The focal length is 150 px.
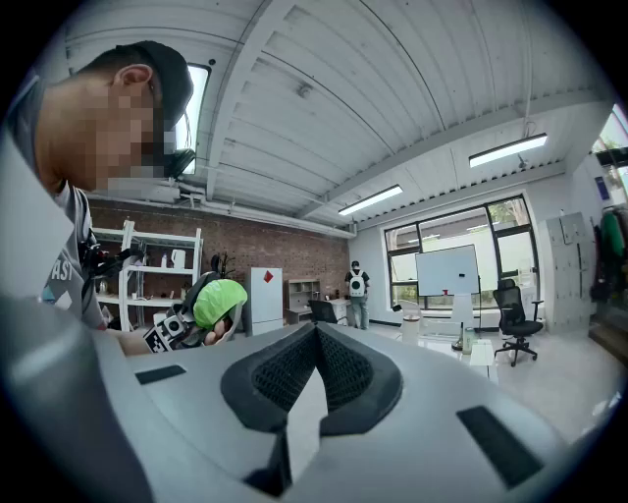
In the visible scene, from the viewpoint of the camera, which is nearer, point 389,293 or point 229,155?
point 229,155

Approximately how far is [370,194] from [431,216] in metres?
1.742

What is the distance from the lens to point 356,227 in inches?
172.89

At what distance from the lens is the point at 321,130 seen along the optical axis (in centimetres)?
137.5

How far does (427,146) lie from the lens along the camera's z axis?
1.256 m

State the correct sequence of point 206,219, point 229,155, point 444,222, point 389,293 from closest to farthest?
point 229,155, point 206,219, point 444,222, point 389,293

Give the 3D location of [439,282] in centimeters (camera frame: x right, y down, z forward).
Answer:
(243.9, 61.8, 238.6)

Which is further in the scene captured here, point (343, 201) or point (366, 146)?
point (343, 201)

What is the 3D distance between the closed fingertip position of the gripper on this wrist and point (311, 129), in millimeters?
1877

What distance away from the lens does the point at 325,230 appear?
3.476 metres

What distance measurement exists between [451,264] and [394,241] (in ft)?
5.480

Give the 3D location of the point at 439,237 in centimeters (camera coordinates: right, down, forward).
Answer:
(293.9, -32.7, 290.8)

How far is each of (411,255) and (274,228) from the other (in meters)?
3.404

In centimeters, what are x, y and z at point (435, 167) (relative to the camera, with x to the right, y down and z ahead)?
(193.7, -135.0, 181.3)

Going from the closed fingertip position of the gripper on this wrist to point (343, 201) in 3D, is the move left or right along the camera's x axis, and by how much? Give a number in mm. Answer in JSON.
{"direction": "right", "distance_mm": 619}

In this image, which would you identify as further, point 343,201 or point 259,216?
point 343,201

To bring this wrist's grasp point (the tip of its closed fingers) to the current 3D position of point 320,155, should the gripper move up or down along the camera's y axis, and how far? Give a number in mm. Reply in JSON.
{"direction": "up", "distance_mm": 1320}

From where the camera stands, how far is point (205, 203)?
2.094 metres

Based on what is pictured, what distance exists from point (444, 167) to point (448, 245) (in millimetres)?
1823

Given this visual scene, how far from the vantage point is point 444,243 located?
279.0 centimetres

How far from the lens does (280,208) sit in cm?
323.0

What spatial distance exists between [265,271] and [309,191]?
1618 mm

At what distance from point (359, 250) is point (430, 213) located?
2.259 metres

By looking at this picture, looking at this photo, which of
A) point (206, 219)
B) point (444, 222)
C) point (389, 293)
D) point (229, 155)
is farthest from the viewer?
point (389, 293)

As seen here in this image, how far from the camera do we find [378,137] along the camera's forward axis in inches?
56.33

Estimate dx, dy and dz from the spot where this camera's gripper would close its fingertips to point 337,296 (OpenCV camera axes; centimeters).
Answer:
(55.1, 107.2, 347.3)

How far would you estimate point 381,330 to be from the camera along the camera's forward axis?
122.26 inches
